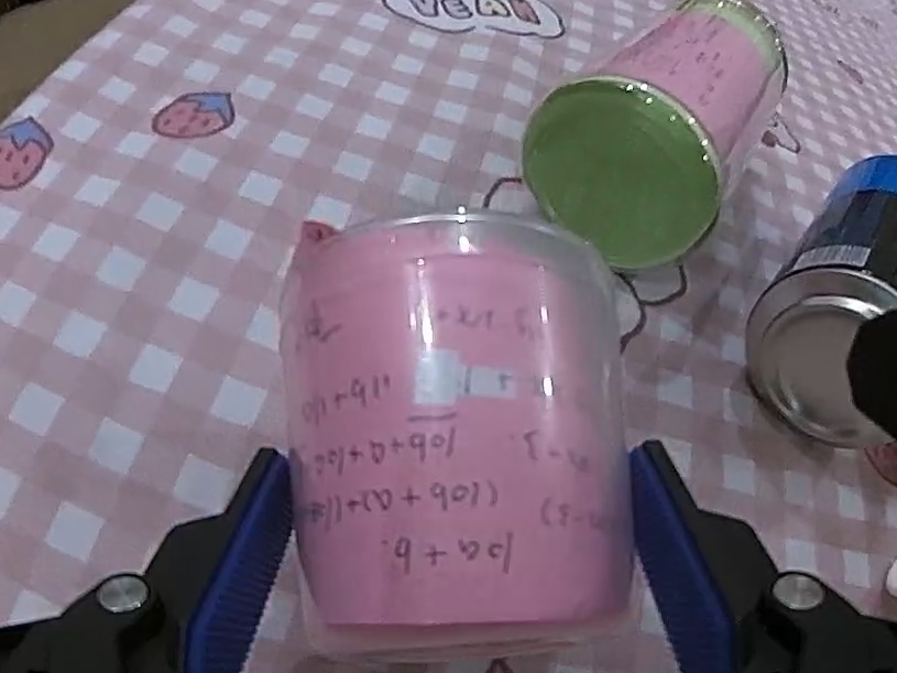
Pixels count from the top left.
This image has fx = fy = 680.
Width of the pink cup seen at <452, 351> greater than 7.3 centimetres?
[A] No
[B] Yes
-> A
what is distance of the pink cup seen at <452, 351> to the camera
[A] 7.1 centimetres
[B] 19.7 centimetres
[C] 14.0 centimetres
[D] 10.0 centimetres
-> D
